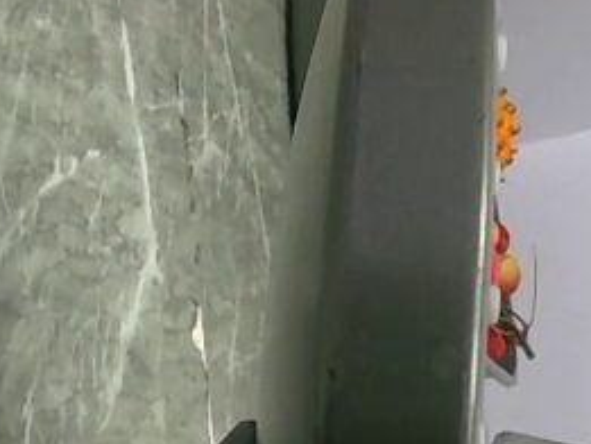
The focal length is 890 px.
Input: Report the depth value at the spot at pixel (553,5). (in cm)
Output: 75.4 cm
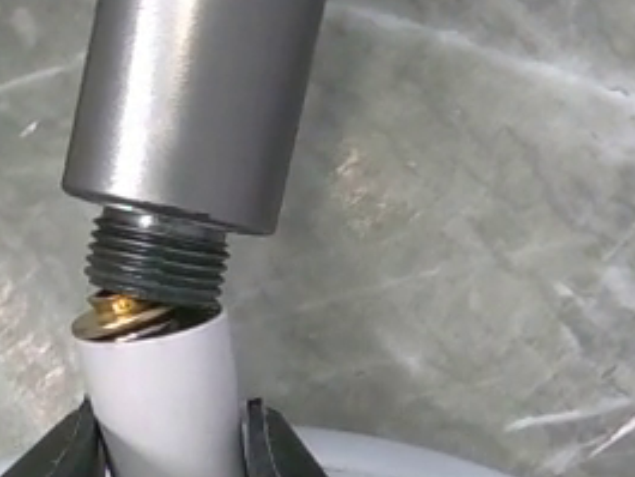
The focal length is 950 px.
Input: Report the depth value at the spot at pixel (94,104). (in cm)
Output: 12.6 cm
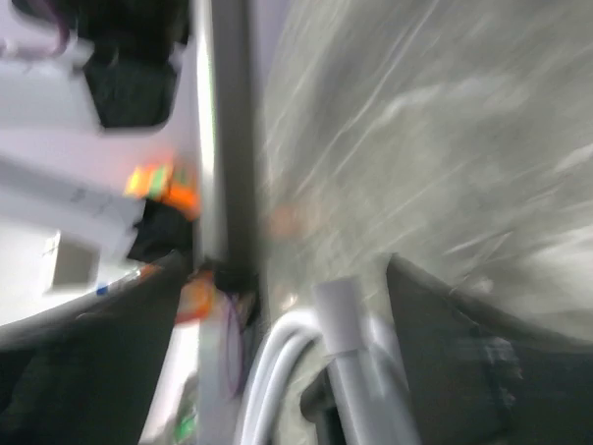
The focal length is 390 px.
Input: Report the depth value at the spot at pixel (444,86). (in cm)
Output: 18.2 cm
